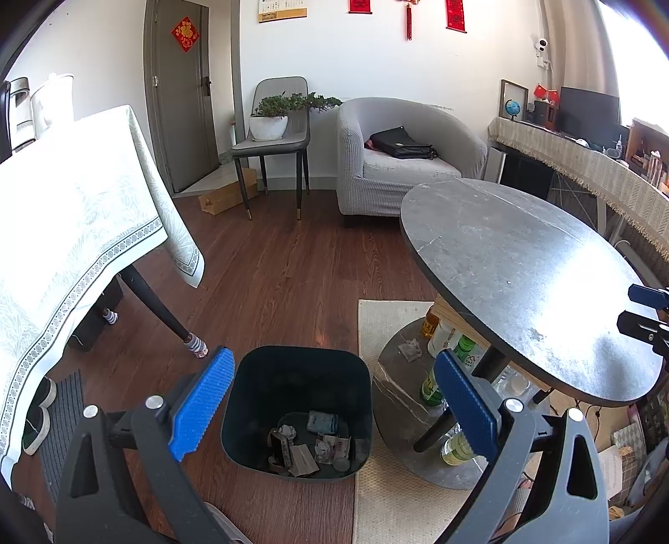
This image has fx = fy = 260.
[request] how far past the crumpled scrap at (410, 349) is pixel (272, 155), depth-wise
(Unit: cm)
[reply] Around 101.4 cm deeper.
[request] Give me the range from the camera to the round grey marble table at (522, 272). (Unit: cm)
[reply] Depth: 21.1 cm.
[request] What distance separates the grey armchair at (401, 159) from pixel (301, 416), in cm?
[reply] approx 116.3 cm
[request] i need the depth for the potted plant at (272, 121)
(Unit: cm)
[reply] Roughly 116.1 cm from the viewpoint.
